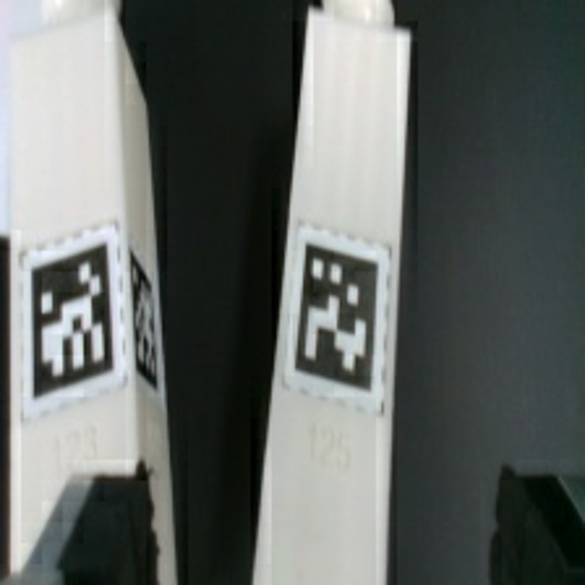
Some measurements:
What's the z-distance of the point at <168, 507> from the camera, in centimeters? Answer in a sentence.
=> The camera is 12.5 centimetres from the point at <168, 507>.
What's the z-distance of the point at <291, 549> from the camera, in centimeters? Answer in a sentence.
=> The camera is 9.9 centimetres from the point at <291, 549>.
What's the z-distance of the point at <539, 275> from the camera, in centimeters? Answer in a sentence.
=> The camera is 14.5 centimetres from the point at <539, 275>.
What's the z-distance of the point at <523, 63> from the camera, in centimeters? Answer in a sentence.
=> The camera is 16.0 centimetres from the point at <523, 63>.
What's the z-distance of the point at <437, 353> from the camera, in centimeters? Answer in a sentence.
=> The camera is 14.0 centimetres from the point at <437, 353>.
